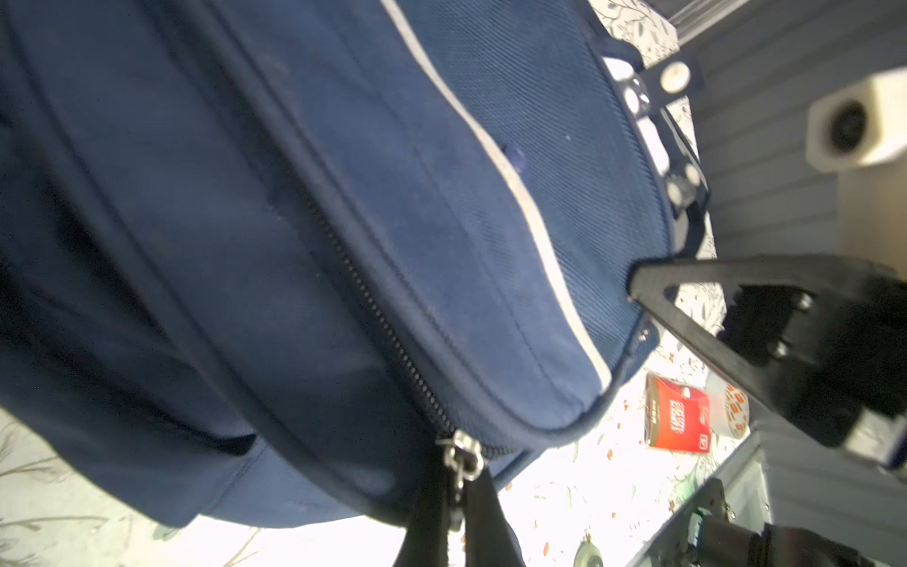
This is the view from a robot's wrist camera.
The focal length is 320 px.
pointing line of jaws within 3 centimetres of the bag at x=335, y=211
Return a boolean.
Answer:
False
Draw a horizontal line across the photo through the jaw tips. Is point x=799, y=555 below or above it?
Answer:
Below
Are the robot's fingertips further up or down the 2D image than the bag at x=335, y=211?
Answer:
Down
